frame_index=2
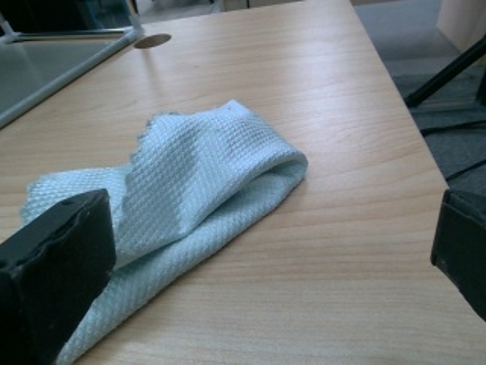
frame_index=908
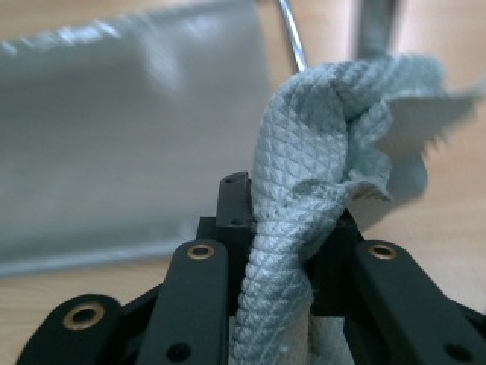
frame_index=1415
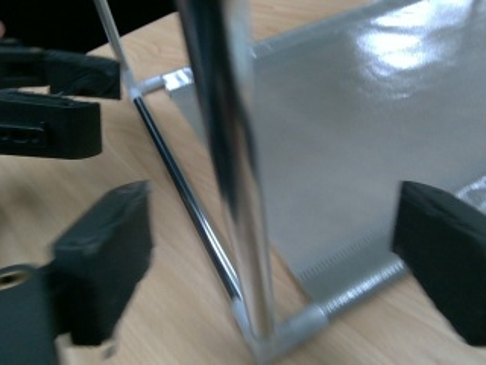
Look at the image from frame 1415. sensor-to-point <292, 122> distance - 255 mm
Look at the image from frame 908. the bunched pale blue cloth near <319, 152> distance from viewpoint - 80 mm
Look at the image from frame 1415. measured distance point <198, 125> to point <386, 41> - 208 mm
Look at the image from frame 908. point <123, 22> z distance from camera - 344 mm
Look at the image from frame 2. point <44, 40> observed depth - 501 mm
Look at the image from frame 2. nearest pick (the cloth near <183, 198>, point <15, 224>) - The cloth near <183, 198>
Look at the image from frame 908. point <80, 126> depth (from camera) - 254 mm
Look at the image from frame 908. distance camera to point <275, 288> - 72 mm
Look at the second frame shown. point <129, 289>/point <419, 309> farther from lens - Point <129, 289>
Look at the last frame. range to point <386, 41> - 324 mm
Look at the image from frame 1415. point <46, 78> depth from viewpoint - 181 mm
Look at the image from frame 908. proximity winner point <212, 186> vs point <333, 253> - Point <333, 253>
